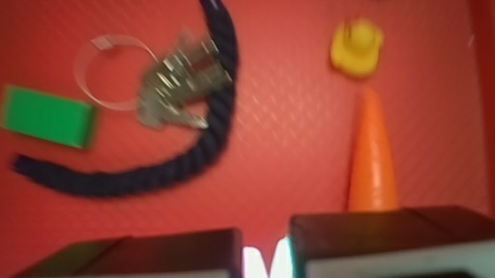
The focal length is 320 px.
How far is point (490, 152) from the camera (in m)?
0.209
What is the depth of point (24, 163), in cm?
20.3
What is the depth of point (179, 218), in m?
0.207
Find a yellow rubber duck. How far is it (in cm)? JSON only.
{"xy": [358, 38], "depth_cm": 19.3}
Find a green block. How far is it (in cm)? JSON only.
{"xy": [36, 114], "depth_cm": 20.3}
